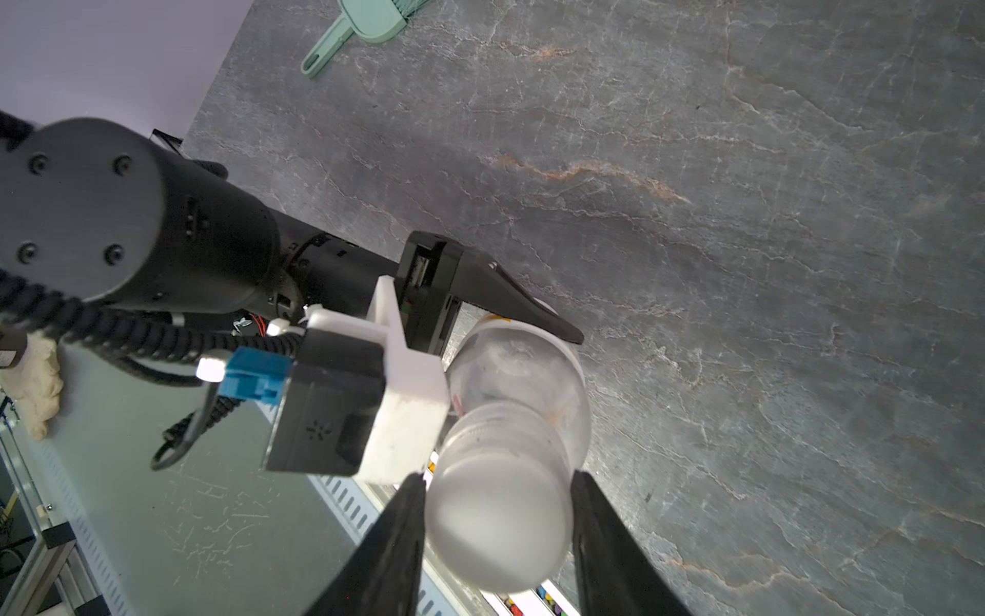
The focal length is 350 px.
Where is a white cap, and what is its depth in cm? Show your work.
Position in the image: (497, 505)
Edge pixels: (427, 498), (570, 496)
Size in pixels = sqrt((570 - 427)**2 + (498 - 496)**2) = 143 px
Real size ~ 3.6 cm
Distance from the camera = focal length * real size / size in pixels = 350 * 3.6 / 143 = 8.8 cm
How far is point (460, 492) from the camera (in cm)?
8.7
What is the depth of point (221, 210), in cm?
13.6
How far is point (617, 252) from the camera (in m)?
0.292
